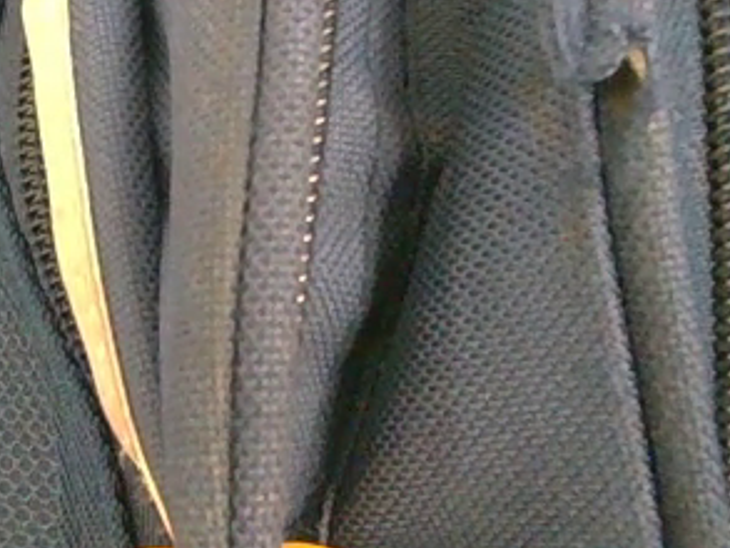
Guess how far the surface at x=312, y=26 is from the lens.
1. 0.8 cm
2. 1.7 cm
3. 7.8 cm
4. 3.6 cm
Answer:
3
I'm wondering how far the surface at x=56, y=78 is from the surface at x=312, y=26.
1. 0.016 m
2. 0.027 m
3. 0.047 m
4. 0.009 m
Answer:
2
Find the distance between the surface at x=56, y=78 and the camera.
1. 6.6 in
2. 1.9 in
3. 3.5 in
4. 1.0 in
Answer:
3
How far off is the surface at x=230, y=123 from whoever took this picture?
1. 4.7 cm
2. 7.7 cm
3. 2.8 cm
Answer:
2
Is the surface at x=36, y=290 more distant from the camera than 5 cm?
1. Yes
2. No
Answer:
1
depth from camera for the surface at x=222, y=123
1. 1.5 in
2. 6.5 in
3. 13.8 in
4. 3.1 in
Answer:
4
